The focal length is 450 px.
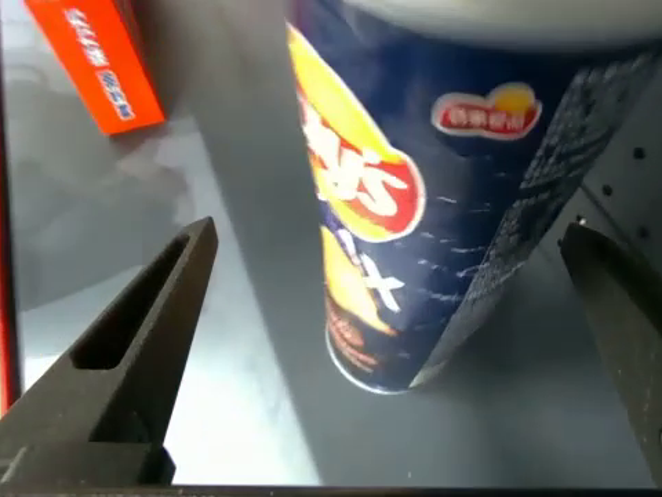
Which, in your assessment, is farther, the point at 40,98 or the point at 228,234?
the point at 40,98

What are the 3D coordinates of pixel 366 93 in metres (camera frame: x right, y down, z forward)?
(0.006, -0.025, 0.074)

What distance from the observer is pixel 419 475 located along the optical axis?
0.708ft

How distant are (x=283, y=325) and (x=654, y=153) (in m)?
0.197

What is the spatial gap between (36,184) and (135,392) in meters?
0.289

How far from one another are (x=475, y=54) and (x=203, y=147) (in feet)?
0.961

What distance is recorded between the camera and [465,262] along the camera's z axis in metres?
0.104

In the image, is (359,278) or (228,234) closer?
(359,278)

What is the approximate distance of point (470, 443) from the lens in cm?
22.2

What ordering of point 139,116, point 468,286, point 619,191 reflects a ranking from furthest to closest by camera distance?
1. point 139,116
2. point 619,191
3. point 468,286

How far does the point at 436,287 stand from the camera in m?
0.114

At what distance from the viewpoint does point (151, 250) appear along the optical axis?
0.285 metres

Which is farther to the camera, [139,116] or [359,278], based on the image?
[139,116]

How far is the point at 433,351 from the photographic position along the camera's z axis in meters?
0.163

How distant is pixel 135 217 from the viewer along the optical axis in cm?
29.8

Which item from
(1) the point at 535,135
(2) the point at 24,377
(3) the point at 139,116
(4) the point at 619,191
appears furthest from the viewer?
(3) the point at 139,116

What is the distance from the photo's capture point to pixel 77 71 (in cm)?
27.6

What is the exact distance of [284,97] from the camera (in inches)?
14.01

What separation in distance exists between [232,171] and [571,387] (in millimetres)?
246

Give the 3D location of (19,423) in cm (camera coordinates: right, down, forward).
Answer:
(-4.5, 2.5, 6.9)

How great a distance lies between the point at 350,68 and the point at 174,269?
0.057 metres

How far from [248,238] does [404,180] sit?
214mm

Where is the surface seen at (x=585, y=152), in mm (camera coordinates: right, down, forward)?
(47, -18, 80)
